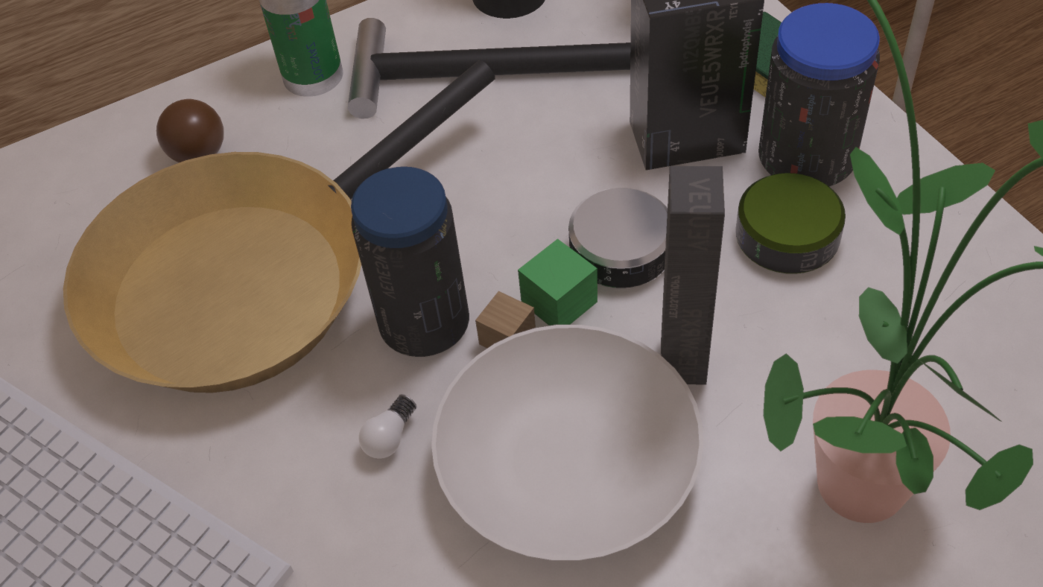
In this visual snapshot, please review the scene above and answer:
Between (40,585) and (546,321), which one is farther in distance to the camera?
(546,321)

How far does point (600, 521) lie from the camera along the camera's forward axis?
0.843m

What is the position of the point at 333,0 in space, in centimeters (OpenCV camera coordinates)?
(-22.0, -34.3, 141.0)

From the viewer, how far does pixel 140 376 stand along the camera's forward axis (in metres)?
0.909

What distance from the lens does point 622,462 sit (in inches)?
34.38

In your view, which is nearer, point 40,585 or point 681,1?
point 40,585

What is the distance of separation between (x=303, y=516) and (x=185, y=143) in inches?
14.50

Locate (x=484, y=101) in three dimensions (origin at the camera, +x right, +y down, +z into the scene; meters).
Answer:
(-0.034, -0.178, 1.115)

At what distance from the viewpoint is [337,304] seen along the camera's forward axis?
0.959m

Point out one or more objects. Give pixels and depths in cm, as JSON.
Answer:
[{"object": "jar", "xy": [410, 260], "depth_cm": 84.4}, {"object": "block", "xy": [503, 319], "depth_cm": 92.2}]

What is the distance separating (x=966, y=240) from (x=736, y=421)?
0.303 meters

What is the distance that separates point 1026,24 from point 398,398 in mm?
1916

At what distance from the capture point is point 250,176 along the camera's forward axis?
1037mm

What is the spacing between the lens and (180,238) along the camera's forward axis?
1.032 meters

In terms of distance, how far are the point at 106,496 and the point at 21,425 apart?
10.1 cm

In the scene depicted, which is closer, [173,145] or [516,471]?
[516,471]

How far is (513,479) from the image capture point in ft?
2.855

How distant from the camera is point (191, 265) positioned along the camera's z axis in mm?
1012
